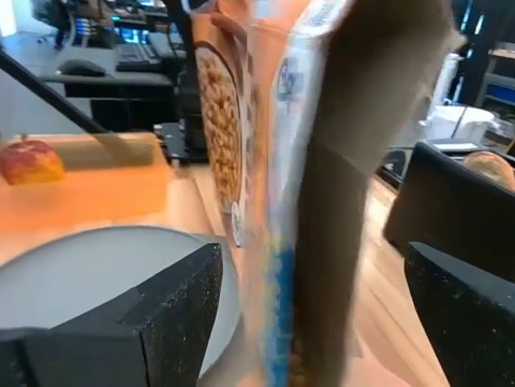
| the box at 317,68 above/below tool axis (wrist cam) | up by 55 millimetres |
